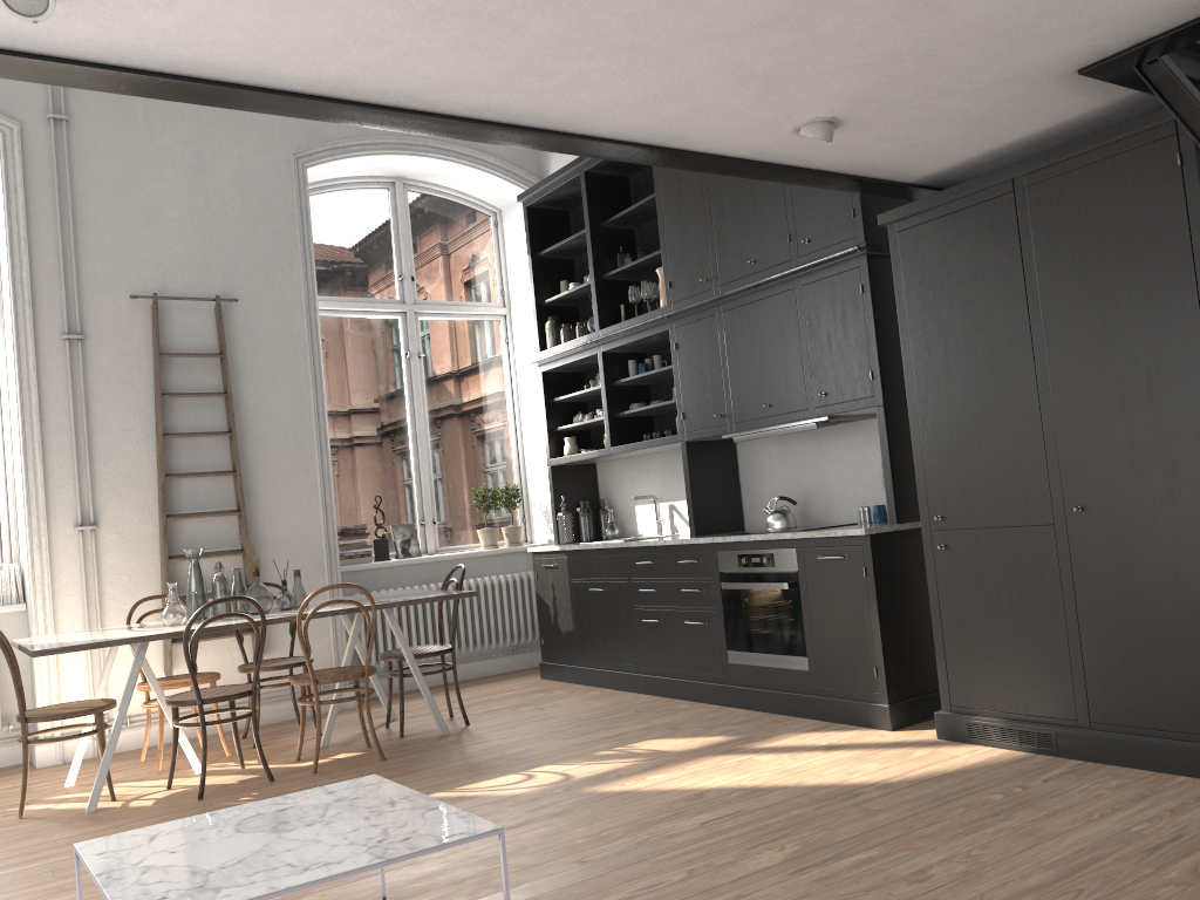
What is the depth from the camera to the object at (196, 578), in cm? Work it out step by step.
Edge pixels: (187, 548), (189, 618)
True size parallel to the image plane: about 37.7 cm
Size in pixels = sqrt((189 - 187)^2 + (618 - 548)^2) = 70 px
Focal length: about 1040 px
Depth = focal length * true size / size in pixels = 1040 * 37.7 / 70 = 560.1 cm
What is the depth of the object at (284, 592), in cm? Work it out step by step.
Edge pixels: (274, 559), (281, 610)
True size parallel to the image plane: about 28.7 cm
Size in pixels = sqrt((281 - 274)^2 + (610 - 559)^2) = 51 px
Depth = focal length * true size / size in pixels = 1040 * 28.7 / 51 = 585.3 cm
